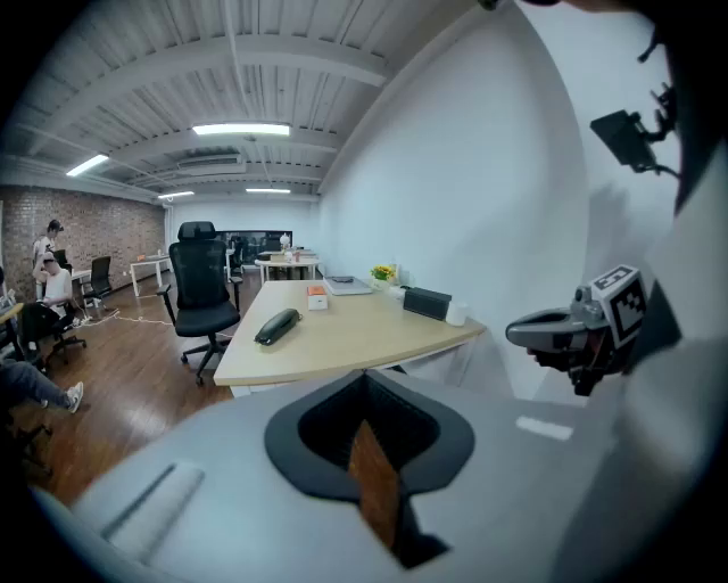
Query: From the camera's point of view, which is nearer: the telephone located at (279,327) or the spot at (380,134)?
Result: The telephone located at (279,327)
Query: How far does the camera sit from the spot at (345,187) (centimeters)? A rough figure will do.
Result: Roughly 256 centimeters
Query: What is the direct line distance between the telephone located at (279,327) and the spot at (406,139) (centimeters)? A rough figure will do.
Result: Roughly 157 centimeters
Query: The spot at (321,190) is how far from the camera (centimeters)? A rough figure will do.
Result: Roughly 448 centimeters
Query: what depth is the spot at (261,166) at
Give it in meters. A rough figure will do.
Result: Roughly 3.31 meters
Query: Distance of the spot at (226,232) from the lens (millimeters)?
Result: Roughly 4291 millimeters
